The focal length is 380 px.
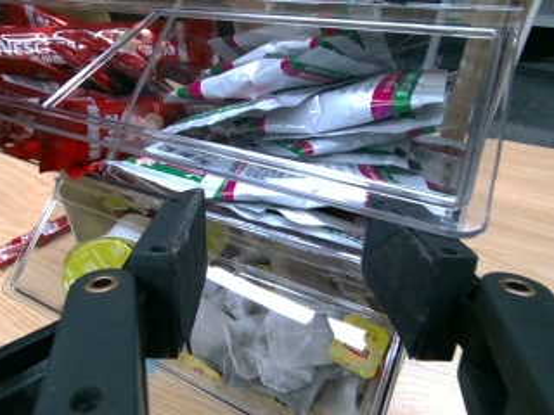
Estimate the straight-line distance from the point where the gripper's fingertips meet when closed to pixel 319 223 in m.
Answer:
0.01

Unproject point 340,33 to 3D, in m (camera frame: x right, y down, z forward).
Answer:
(0.025, -0.069, 0.149)

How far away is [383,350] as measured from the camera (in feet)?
0.72

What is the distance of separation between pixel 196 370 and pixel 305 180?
161mm

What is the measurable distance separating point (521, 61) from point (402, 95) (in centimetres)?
204.5

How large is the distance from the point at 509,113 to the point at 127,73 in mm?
1683

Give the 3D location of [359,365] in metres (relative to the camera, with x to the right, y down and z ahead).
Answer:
(0.046, 0.090, 0.216)

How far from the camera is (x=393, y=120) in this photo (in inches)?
5.44

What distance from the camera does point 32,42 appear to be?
0.18 meters

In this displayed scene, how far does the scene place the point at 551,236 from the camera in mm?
353

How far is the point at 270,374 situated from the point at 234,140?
0.14 meters

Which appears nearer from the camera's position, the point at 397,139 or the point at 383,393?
the point at 397,139

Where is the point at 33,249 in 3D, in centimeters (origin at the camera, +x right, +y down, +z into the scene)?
(-17.7, 3.1, 26.2)

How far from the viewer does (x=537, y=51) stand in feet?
5.91

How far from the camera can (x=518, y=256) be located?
340 mm

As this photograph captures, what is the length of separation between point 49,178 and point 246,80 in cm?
42.4

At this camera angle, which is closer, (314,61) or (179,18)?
(314,61)

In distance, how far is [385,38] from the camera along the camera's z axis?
144mm

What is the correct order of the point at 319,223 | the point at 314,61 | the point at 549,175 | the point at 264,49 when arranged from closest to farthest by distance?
the point at 319,223
the point at 314,61
the point at 264,49
the point at 549,175

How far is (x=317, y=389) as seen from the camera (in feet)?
0.71

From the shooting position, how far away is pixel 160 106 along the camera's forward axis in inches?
6.85

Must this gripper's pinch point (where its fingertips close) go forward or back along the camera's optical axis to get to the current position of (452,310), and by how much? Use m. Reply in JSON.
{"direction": "back", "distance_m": 0.038}

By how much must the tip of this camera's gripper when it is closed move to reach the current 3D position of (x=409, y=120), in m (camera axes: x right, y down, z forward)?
(0.044, -0.037, 0.023)

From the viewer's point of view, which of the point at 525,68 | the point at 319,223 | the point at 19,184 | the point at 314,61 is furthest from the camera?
the point at 525,68

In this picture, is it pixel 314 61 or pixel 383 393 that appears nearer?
pixel 314 61

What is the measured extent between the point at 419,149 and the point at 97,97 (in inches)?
5.42

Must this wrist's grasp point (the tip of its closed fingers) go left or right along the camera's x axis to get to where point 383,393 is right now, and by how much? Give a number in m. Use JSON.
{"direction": "right", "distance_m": 0.049}
